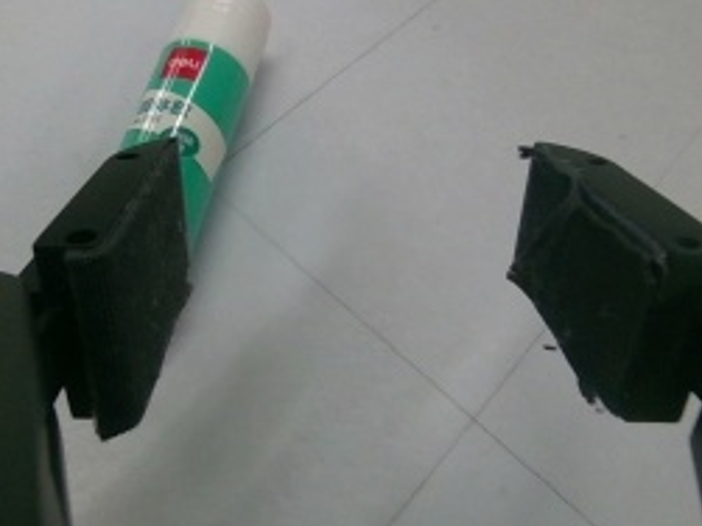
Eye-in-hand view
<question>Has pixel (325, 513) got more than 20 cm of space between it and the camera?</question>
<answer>no</answer>
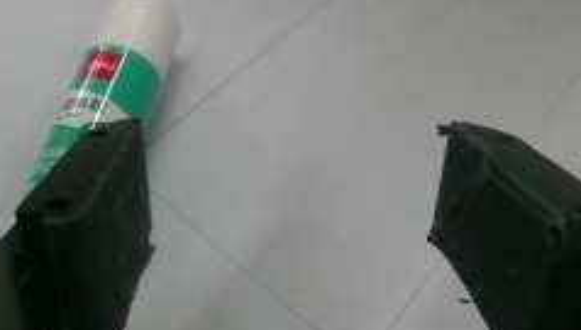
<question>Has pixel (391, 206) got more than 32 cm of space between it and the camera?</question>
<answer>no</answer>
